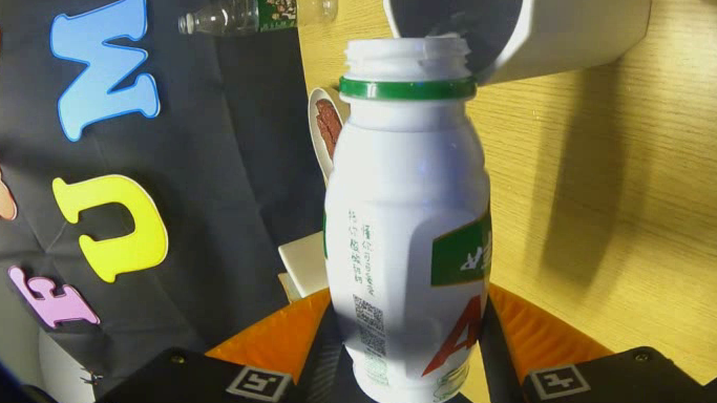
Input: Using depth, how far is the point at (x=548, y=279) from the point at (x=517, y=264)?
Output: 32 mm
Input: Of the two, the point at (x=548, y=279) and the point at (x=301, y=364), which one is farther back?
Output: the point at (x=548, y=279)
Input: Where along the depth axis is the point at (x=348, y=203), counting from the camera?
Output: 93 mm
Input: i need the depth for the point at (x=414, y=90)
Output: 77 mm
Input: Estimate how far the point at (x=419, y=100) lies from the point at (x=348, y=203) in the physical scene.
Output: 36 mm
